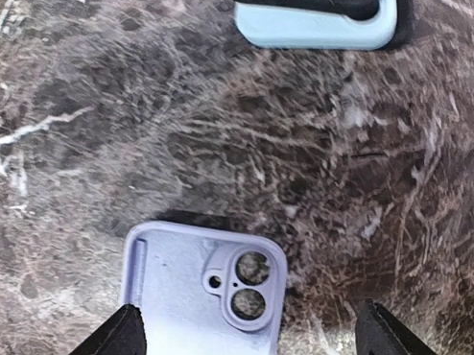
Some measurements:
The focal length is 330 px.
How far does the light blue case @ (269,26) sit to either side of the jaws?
right 0.8 centimetres
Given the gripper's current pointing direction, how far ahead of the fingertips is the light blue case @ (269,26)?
9.1 centimetres
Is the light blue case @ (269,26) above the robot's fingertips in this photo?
yes
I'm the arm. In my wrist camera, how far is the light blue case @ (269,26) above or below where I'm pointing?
up 8.0 centimetres
